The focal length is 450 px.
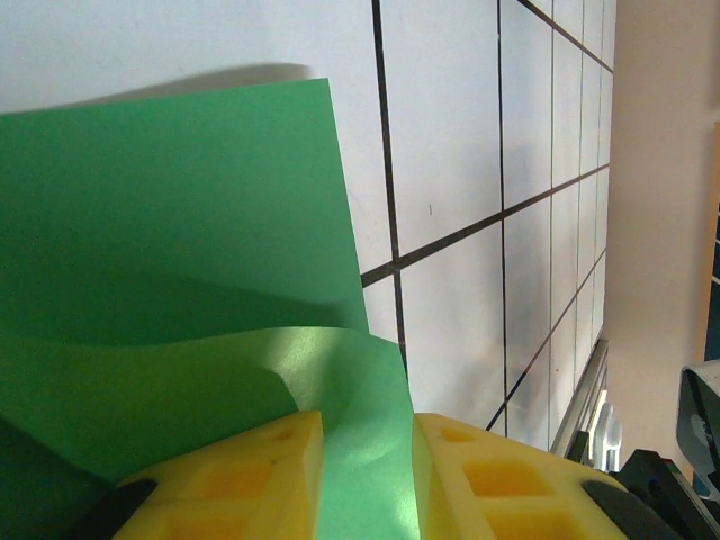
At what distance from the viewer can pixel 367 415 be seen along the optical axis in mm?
107

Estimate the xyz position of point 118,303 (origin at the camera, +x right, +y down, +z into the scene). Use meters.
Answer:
(-0.035, 0.005, 0.065)

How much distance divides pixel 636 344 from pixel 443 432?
2.121 feet

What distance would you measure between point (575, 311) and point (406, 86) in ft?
1.080

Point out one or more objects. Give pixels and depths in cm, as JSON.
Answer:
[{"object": "beige wall", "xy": [664, 169], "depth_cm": 53.4}, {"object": "metal rail", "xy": [585, 405], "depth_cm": 49.1}]

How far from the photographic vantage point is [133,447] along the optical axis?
0.067m

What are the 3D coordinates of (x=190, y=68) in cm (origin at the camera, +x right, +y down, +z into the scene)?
(-2.8, -3.5, 7.5)

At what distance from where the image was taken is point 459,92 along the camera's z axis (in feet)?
0.538

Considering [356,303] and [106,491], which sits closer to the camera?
[106,491]

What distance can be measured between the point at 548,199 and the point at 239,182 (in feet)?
0.827

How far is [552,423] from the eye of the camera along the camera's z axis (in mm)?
348

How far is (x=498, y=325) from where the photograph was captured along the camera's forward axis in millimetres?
220

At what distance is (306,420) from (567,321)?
0.337m

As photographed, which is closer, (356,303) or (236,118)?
(236,118)

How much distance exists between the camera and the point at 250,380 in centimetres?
8.1

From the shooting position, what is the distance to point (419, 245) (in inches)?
5.73

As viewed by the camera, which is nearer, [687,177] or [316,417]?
[316,417]

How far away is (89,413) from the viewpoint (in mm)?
62
